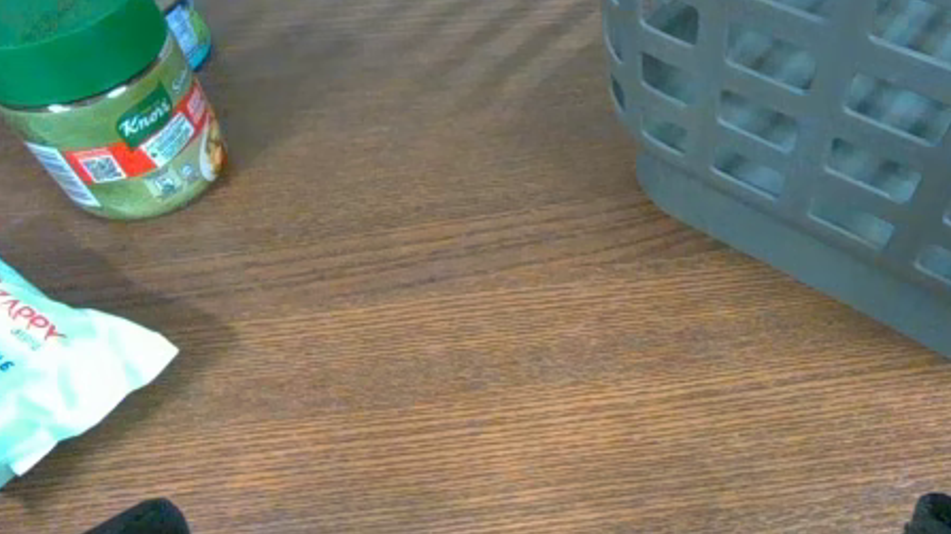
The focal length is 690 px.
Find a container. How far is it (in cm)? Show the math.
Position in the image: (49, 26)
Edges: (19, 137), (164, 25)
Apparent span = √((164 − 19)² + (137 − 25)²) = 183 px
Physical span ≈ 6.6 cm
Depth = focal length × physical span / apparent span = 690 × 6.6 / 183 = 24.9 cm
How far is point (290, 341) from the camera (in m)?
0.250
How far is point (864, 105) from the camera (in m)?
0.186
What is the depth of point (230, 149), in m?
0.315
